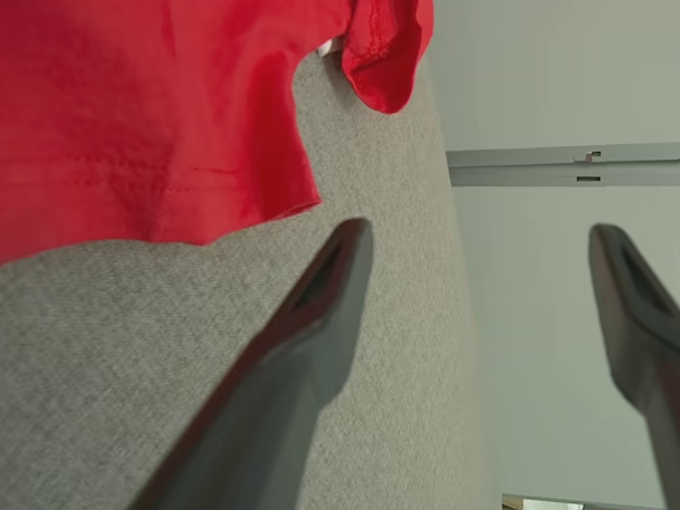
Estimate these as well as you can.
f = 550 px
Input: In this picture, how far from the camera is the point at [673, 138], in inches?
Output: About 23.2 in.
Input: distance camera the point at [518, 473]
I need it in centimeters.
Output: About 112.6 cm.
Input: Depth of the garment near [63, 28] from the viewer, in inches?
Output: 4.2 in.
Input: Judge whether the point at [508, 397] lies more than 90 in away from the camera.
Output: No.
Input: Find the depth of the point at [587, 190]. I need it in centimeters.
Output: Roughly 68.8 cm from the viewpoint.
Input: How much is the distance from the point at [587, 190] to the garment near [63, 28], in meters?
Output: Straight line: 0.698 m.
